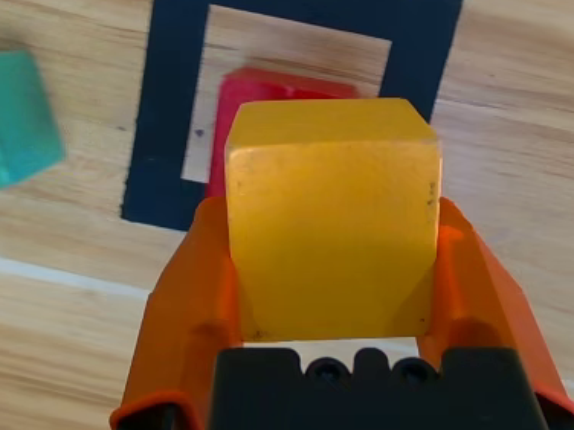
<question>The surface at (487, 377) is how far from the surface at (20, 343) in m? Round it.</question>
<answer>approx 0.22 m</answer>
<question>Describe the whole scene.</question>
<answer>A yellow block is held between the orange fingers of a gripper, seen from above a light wooden surface. Behind it, a red block is partly hidden within a dark square outline. A teal block sits at the left edge of the view.</answer>
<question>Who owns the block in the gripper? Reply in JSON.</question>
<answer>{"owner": null, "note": "can't tell from the photo"}</answer>
<question>Which is the more distant of the surface at (284, 17) and the yellow cube seen at (333, 211)?</question>
<answer>The surface at (284, 17) is the more distant one.</answer>
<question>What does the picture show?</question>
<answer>A gripper with orange fingers holds a yellow block above a wooden surface, with other coloured blocks nearby.</answer>
